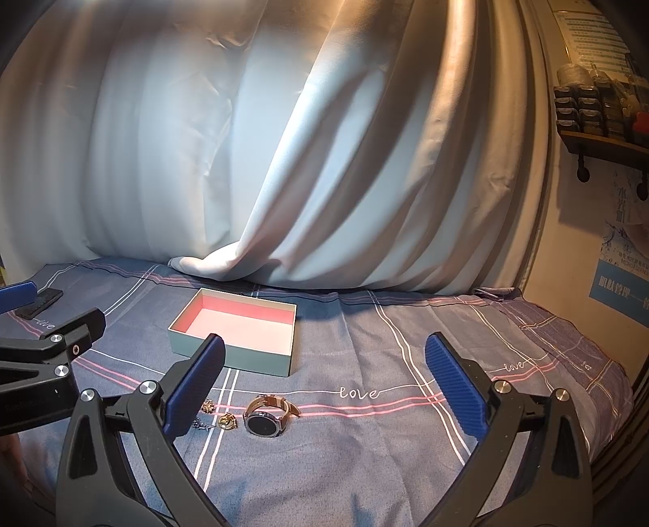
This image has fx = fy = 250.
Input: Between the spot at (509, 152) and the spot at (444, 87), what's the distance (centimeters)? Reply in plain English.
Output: The real-world distance between the spot at (509, 152) and the spot at (444, 87) is approximately 32.6 centimeters.
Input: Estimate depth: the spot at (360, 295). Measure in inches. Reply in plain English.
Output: The estimated depth of the spot at (360, 295) from the camera is 25.7 inches.
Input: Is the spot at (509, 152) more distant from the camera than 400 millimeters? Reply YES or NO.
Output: YES
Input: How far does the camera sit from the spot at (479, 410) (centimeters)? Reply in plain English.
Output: Seen from the camera, the spot at (479, 410) lies at a depth of 5.9 centimeters.
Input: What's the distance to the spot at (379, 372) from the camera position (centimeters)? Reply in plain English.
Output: The distance from the camera to the spot at (379, 372) is 38.6 centimeters.
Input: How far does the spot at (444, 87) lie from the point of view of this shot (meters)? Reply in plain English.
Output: In camera coordinates, the spot at (444, 87) has a depth of 0.404 meters.
